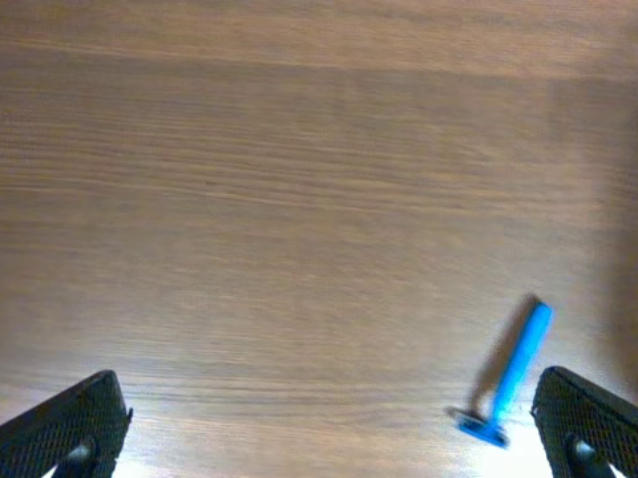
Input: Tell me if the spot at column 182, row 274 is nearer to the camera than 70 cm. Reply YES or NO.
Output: YES
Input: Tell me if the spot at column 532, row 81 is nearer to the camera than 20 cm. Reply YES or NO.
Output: NO
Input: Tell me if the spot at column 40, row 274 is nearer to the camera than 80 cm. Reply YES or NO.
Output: YES
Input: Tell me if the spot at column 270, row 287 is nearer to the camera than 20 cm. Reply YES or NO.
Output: NO
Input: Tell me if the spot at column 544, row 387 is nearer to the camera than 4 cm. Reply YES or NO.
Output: NO
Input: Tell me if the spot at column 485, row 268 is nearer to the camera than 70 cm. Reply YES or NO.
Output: YES
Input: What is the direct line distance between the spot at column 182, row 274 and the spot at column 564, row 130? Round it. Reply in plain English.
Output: I'd say 31 cm.
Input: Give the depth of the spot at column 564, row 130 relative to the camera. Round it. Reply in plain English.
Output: The depth is 31 cm.
